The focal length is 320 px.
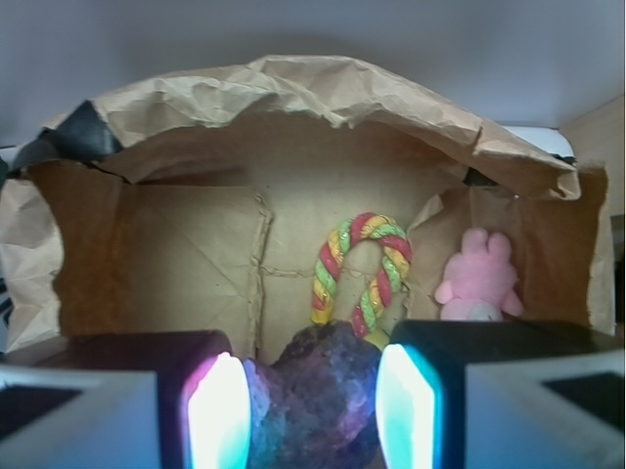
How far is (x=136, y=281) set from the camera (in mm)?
222

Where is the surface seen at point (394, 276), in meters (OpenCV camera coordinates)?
(0.064, 0.024, 0.211)

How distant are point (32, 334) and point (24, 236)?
1.37 inches

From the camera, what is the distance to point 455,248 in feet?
0.73

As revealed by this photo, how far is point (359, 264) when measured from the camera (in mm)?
225

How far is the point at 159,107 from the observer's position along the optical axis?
11.9 centimetres

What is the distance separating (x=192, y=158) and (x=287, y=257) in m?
0.09

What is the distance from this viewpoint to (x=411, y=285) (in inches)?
8.73

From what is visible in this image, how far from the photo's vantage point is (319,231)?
0.749ft

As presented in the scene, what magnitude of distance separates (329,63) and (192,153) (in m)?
0.12

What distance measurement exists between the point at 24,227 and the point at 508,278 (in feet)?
0.80

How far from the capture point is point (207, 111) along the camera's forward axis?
0.12 meters

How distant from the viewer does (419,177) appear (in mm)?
227

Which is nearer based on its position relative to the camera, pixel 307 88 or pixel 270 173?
pixel 307 88

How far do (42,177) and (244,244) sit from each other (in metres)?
0.13

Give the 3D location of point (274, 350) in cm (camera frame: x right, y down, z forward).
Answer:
(-1.6, 7.6, 22.0)

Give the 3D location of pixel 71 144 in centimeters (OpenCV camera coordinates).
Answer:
(-8.2, -3.5, 11.2)

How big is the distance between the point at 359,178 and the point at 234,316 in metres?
0.13

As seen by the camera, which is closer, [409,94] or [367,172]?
[409,94]

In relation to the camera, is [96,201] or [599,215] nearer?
[599,215]

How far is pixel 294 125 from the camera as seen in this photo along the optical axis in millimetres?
198
